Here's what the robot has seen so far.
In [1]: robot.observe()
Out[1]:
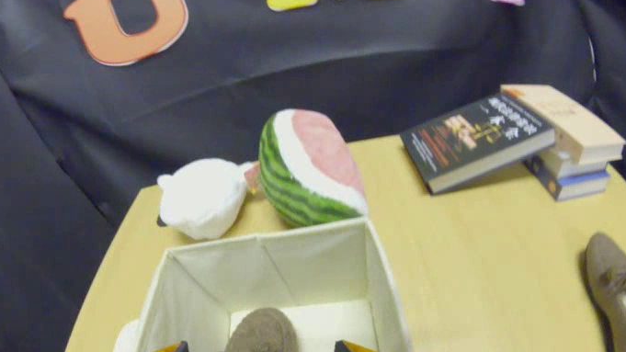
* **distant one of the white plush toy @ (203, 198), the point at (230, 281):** the white plush toy @ (203, 198)
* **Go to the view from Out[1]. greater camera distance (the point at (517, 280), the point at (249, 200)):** the point at (249, 200)
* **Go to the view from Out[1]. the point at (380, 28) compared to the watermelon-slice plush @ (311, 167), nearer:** the watermelon-slice plush @ (311, 167)
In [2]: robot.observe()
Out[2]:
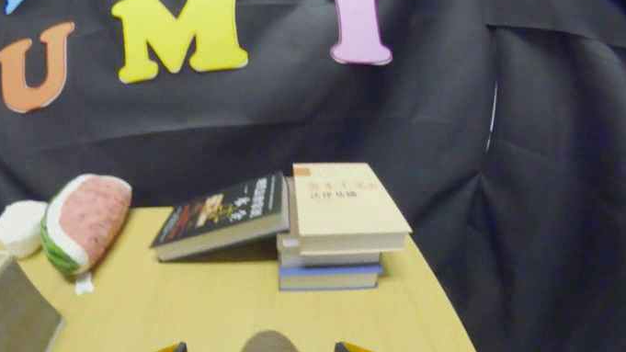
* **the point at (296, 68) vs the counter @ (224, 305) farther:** the point at (296, 68)
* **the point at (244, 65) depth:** 68.9cm
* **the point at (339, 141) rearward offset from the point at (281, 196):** 32.1cm
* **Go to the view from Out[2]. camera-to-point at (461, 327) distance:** 33.8cm
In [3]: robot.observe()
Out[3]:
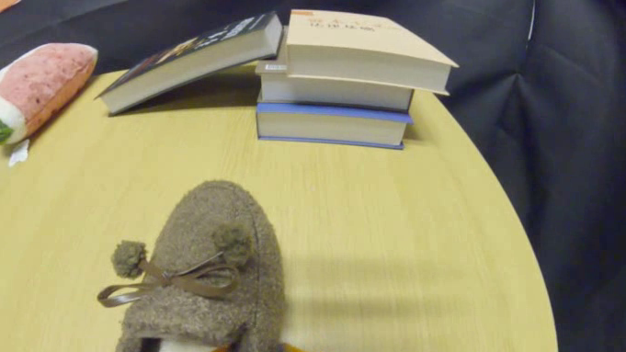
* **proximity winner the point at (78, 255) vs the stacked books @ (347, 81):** the point at (78, 255)
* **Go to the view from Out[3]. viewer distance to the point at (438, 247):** 21.7cm
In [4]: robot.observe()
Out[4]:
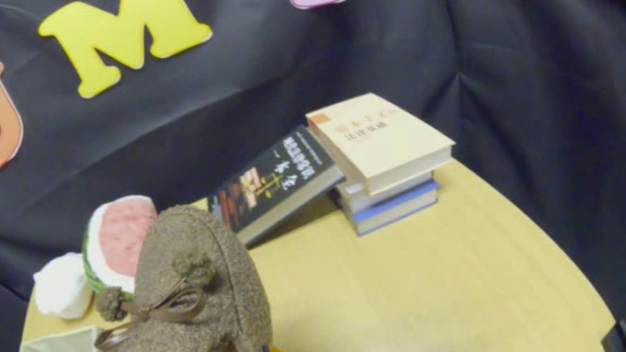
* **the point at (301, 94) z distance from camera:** 75.5cm
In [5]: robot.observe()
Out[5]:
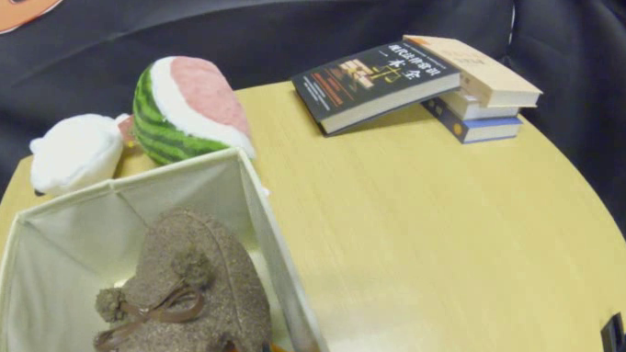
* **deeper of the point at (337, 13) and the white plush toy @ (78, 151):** the point at (337, 13)
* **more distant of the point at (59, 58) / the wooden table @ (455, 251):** the point at (59, 58)
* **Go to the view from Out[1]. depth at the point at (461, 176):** 44.4cm
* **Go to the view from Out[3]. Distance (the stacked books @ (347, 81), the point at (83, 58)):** 51.9cm
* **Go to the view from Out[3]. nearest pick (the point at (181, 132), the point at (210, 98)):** the point at (181, 132)
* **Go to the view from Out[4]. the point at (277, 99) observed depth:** 73.6cm
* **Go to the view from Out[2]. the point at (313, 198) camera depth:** 47.6cm
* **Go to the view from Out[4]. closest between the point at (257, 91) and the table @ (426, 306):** the table @ (426, 306)
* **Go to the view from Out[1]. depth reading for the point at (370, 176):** 56.0cm
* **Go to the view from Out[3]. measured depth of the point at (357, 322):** 16.1cm
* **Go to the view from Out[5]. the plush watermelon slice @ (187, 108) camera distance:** 31.8cm
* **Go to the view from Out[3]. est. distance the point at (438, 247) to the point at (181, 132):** 30.3cm
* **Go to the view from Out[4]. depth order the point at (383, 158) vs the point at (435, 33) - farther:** the point at (435, 33)
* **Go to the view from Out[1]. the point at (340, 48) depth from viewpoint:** 63.4cm
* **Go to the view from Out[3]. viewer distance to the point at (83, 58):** 40.5cm
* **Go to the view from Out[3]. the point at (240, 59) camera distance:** 30.6cm
